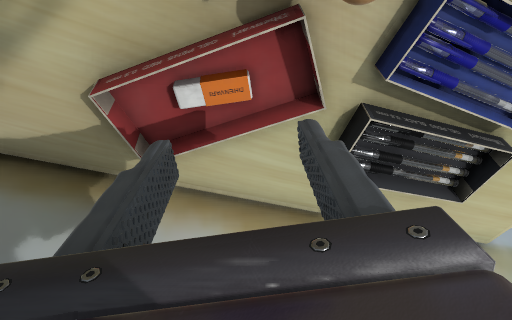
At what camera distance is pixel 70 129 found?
0.948ft

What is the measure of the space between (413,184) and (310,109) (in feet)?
0.576

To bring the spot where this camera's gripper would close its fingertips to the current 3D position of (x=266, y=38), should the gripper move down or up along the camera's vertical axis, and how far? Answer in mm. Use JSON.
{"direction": "up", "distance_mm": 86}

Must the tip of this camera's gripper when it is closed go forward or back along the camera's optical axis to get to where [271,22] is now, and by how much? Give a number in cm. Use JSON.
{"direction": "forward", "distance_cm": 3.5}

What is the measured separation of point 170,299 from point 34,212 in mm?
285

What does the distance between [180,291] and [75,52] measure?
24.3 cm

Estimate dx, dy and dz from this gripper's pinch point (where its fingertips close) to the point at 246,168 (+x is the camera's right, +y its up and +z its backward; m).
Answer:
(0.001, -0.015, -0.152)

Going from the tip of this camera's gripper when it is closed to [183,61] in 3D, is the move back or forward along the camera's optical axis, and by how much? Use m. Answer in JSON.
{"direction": "forward", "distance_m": 0.040}

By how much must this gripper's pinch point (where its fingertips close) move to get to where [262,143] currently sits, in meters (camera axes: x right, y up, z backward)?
(0.018, 0.010, -0.130)

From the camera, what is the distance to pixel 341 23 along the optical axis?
9.47 inches

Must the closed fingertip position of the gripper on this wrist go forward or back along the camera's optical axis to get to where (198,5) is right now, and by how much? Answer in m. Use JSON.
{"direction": "forward", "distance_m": 0.040}

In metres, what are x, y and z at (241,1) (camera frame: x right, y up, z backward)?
(-0.010, 0.112, -0.225)

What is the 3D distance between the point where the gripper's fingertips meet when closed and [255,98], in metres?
0.105

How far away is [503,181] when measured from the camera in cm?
38.0

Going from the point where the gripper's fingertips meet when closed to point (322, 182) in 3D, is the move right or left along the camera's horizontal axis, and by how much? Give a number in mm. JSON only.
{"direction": "right", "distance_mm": 37}

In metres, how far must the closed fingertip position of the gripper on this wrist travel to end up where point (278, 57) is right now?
0.106

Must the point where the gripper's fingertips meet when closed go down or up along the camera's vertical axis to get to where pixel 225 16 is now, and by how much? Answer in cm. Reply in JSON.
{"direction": "up", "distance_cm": 9.8}

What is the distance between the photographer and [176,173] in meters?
0.185

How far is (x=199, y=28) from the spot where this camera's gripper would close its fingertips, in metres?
0.109

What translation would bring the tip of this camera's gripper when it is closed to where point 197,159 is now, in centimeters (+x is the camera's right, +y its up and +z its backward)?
(-4.8, -0.6, -13.9)
